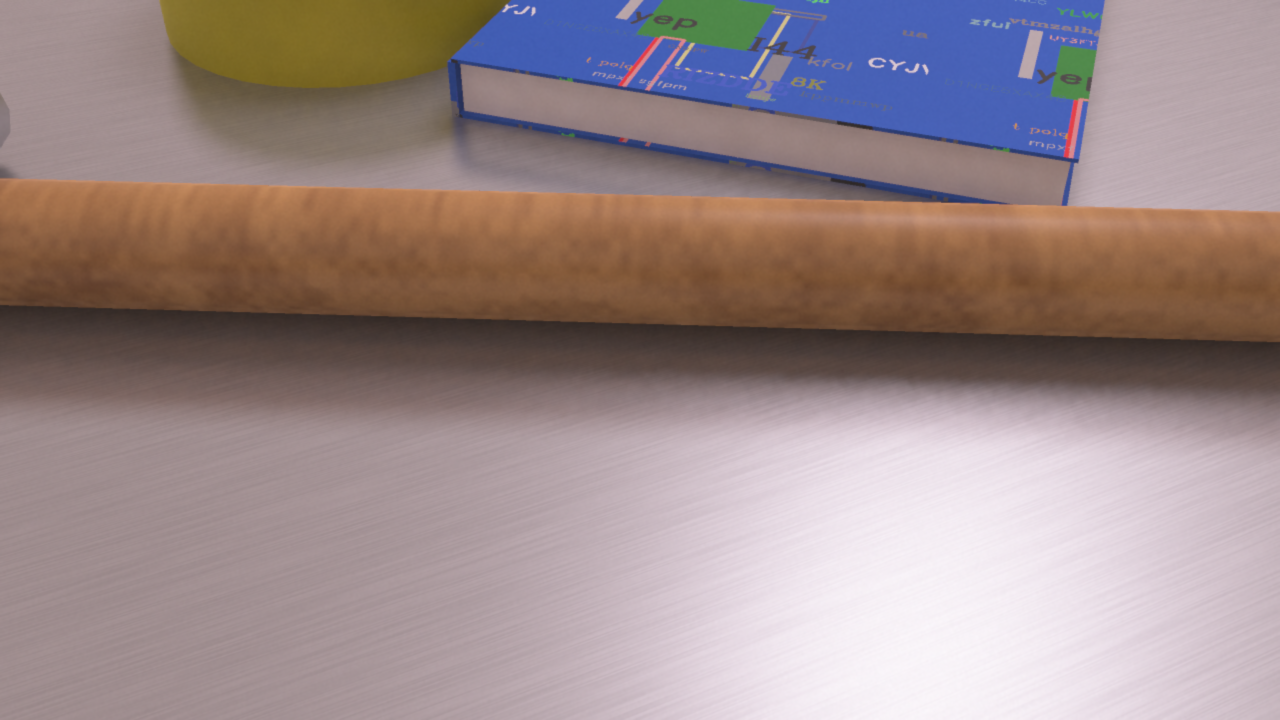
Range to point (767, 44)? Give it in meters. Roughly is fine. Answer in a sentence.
The depth is 0.33 metres.

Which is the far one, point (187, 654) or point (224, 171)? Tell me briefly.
Looks like point (224, 171).

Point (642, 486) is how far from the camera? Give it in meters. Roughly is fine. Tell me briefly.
Somewhere near 0.23 metres.

